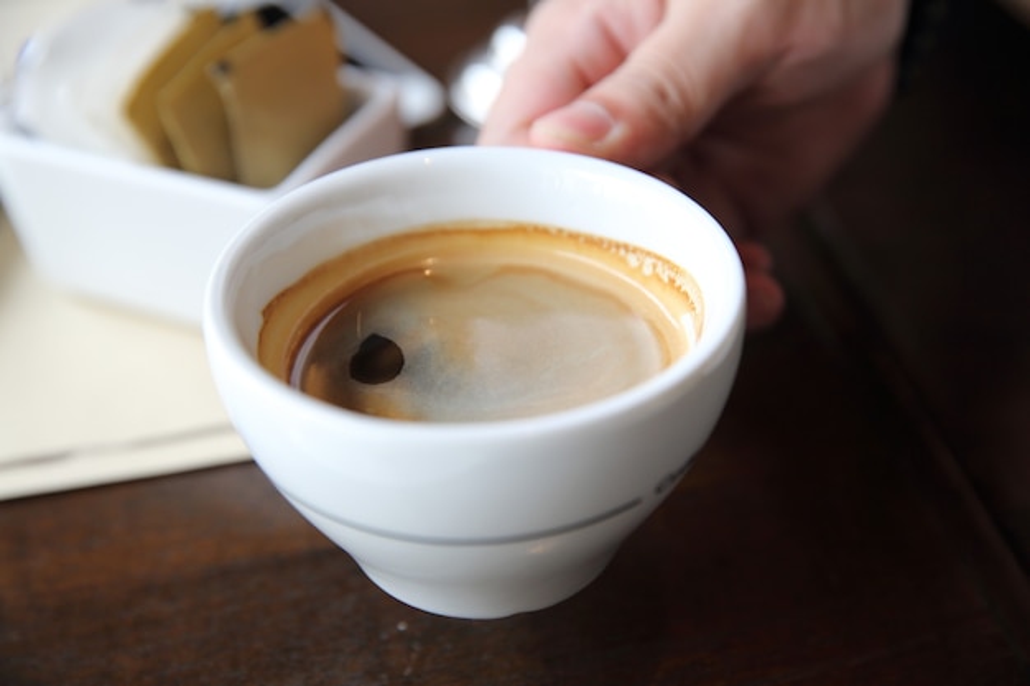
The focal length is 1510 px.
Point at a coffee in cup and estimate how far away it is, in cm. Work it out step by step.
Position in the image: (479, 321)
Edges: (259, 341), (700, 308)
Apparent size = √((700 − 259)² + (341 − 308)²) = 442 px
Real size ≈ 8.4 cm
Distance = focal length × real size / apparent size = 1510 × 8.4 / 442 = 28.7 cm
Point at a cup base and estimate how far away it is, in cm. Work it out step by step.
Position in the image: (487, 593)
Edges: (382, 589), (606, 566)
Apparent size = √((606 − 382)² + (589 − 566)²) = 225 px
Real size ≈ 4.1 cm
Distance = focal length × real size / apparent size = 1510 × 4.1 / 225 = 27.5 cm
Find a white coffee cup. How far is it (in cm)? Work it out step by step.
Position in the image: (476, 474)
Edges: (214, 370), (723, 400)
Apparent size = √((723 − 214)² + (400 − 370)²) = 510 px
Real size ≈ 8.2 cm
Distance = focal length × real size / apparent size = 1510 × 8.2 / 510 = 24.3 cm
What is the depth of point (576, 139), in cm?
30.2
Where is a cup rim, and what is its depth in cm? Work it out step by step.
Position in the image: (568, 417)
Edges: (208, 293), (741, 323)
Apparent size = √((741 − 208)² + (323 − 293)²) = 534 px
Real size ≈ 8.6 cm
Distance = focal length × real size / apparent size = 1510 × 8.6 / 534 = 24.3 cm
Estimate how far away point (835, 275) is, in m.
0.371
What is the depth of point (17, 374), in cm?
35.0
